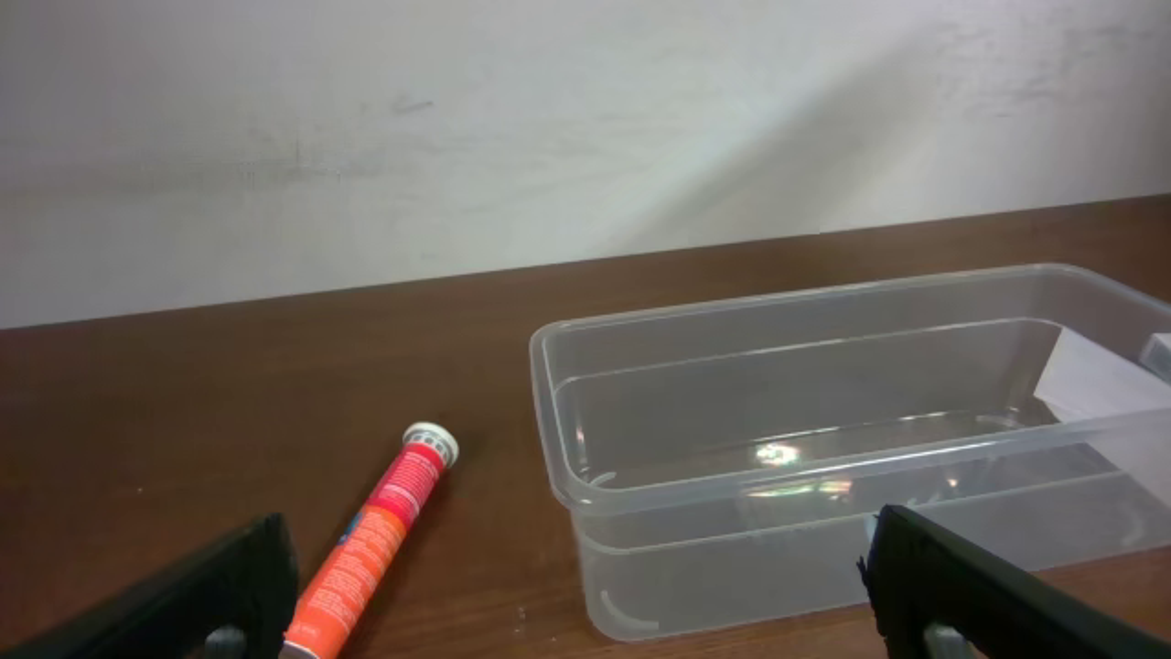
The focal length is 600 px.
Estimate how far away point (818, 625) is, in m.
0.265
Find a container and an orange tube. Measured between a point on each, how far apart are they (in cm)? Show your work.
Container: pixel (751, 418), depth ≈ 36.1 cm
Orange tube: pixel (339, 592), depth ≈ 26.4 cm
Difference in the image plane ≈ 22.0 cm
Depth difference = 36.1 − 26.4 = 9.7 cm
Straight-line distance = √(difference in the image plane² + depth difference²) = √(22.0² + 9.7²) = 24.0 cm
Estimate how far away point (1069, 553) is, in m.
0.282
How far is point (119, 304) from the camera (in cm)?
58.6
